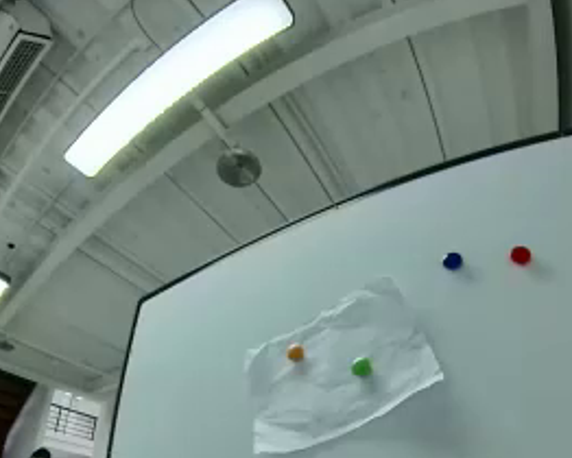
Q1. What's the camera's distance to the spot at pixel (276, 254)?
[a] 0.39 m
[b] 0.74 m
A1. b

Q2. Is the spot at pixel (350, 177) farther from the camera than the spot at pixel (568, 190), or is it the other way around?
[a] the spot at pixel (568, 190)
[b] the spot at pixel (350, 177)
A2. b

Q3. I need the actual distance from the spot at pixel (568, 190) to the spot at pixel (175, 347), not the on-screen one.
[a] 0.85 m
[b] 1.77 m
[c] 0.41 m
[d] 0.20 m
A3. a

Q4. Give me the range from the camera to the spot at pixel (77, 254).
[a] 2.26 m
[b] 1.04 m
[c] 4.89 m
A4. a

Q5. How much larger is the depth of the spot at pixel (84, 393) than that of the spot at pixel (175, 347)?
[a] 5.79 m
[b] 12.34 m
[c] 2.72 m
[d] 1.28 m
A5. c

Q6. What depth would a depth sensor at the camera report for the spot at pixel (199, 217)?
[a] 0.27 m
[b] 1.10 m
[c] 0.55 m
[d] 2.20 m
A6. d

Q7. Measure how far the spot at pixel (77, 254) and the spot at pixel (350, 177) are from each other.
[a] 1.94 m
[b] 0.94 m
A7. a

